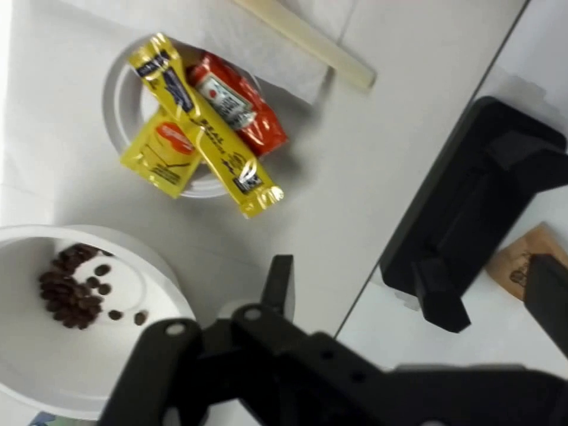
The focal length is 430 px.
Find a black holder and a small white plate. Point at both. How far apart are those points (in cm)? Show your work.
Black holder: at (464, 219), depth ≈ 27.2 cm
Small white plate: at (110, 109), depth ≈ 25.7 cm
Offset across the image ≈ 22.4 cm
Depth offset = 27.2 - 25.7 = 1.5 cm
Straight-line distance = sqrt(offset across the image^2 + depth offset^2) = sqrt(22.4^2 + 1.5^2) = 22.5 cm
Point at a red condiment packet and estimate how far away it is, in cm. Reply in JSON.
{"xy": [257, 120], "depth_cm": 24.4}
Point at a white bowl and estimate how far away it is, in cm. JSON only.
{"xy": [3, 331], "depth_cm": 28.7}
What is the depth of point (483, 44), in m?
0.244
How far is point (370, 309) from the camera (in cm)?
32.2
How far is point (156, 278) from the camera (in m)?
0.249
